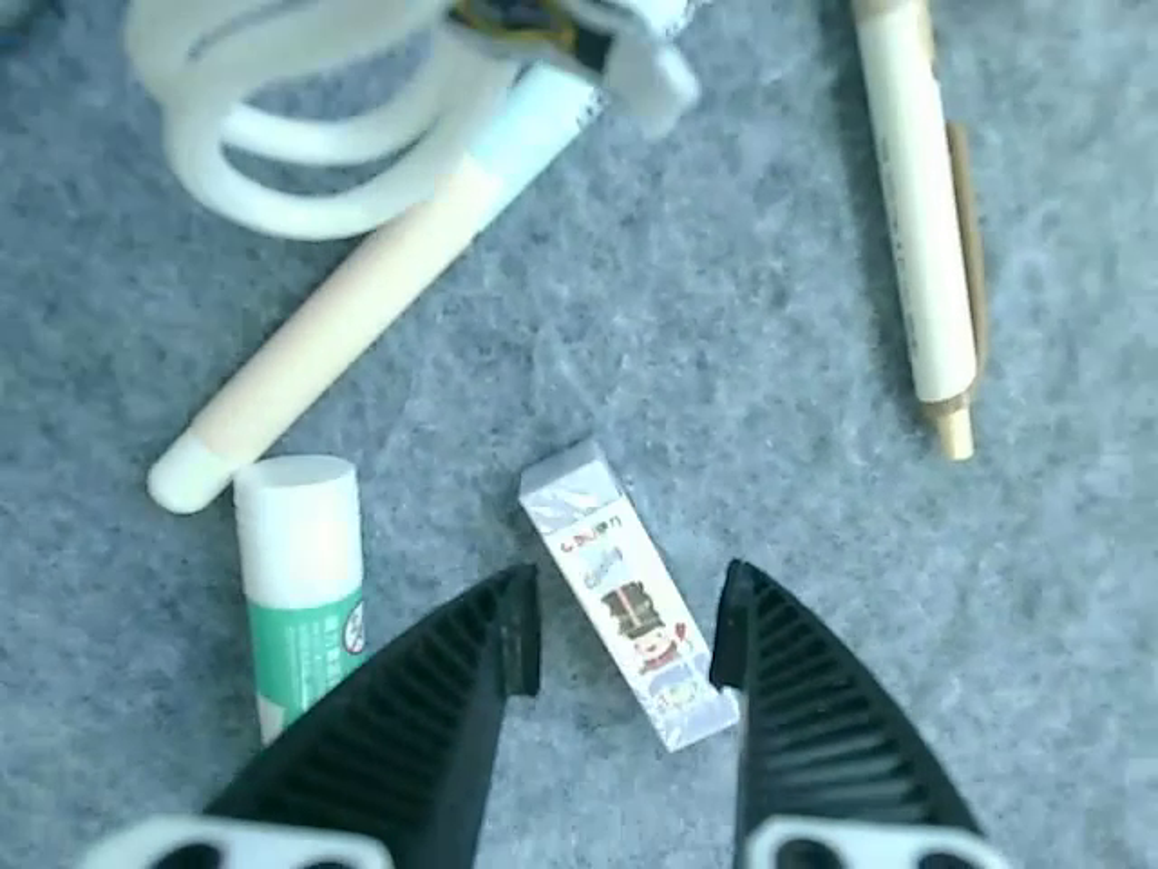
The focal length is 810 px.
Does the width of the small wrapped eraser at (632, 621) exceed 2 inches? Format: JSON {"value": false}
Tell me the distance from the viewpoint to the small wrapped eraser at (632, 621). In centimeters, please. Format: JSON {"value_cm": 14.7}
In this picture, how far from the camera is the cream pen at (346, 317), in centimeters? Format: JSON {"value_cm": 13.3}
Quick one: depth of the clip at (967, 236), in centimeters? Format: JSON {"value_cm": 14.2}
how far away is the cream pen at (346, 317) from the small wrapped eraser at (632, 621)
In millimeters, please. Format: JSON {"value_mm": 72}
